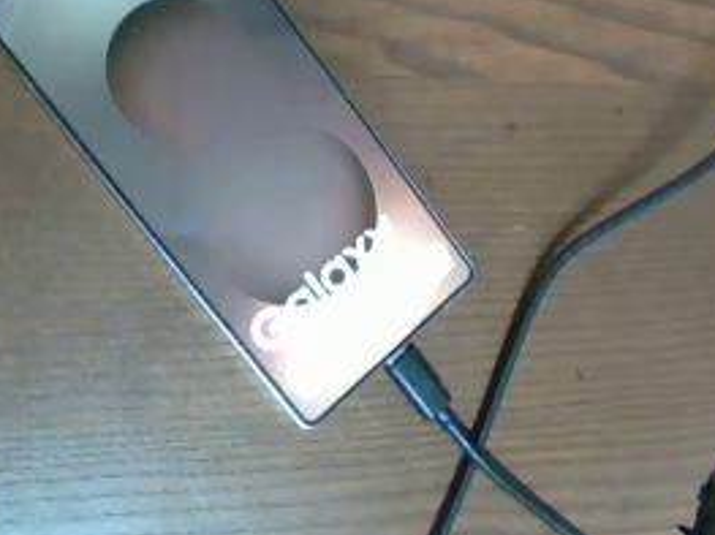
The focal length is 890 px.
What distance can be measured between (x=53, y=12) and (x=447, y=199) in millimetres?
142

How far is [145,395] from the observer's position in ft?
0.86

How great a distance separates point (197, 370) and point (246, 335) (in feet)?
0.06

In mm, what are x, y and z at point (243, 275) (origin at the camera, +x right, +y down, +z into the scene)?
(-36, 2, 271)

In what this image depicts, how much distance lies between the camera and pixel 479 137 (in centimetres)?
30.9

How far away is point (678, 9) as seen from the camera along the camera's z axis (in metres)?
0.35

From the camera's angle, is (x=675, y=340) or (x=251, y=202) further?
(x=675, y=340)

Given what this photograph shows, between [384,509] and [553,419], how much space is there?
0.07 m

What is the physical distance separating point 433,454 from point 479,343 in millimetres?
40

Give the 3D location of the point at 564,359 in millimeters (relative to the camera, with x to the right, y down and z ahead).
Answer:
(72, 32, 323)

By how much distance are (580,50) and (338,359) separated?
0.482 feet

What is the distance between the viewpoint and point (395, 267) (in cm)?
28.7

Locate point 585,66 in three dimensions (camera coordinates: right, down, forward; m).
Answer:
(0.083, -0.074, 0.328)

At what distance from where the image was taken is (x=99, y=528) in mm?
258

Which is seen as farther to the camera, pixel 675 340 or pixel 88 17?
pixel 675 340

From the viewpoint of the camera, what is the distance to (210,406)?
0.27 metres

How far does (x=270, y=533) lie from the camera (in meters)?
0.28

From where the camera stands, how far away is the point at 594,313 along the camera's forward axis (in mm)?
328

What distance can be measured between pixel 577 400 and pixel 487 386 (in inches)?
1.47

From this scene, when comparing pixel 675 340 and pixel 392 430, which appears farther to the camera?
pixel 675 340

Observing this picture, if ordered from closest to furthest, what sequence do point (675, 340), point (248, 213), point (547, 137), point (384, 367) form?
point (248, 213), point (384, 367), point (547, 137), point (675, 340)

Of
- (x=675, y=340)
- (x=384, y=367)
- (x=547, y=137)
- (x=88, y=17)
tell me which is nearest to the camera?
(x=88, y=17)

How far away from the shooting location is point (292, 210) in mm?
279
